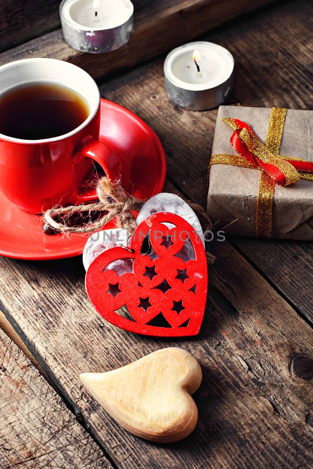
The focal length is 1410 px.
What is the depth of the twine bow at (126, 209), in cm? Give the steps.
Endpoints: (42, 217), (207, 215)
Real size ≈ 7.3 cm
Size in the image = √((207 − 42)² + (217 − 215)²) = 165 px
Distance = focal length × real size / size in the image = 1410 × 7.3 / 165 = 62.4 cm
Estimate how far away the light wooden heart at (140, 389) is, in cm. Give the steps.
Endpoints: (79, 377), (201, 377)
Real size ≈ 5.1 cm
Size in the image = 201 − 79 = 122 px
Distance = focal length × real size / size in the image = 1410 × 5.1 / 122 = 58.9 cm
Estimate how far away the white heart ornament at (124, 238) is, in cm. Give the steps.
Endpoints: (83, 249), (201, 225)
Real size ≈ 5.3 cm
Size in the image = √((201 − 83)² + (249 − 225)²) = 120 px
Distance = focal length × real size / size in the image = 1410 × 5.3 / 120 = 62.3 cm
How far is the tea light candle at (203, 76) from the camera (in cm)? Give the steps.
Endpoints: (164, 76), (233, 76)
Real size ≈ 3.4 cm
Size in the image = 233 − 164 = 69 px
Distance = focal length × real size / size in the image = 1410 × 3.4 / 69 = 69.5 cm
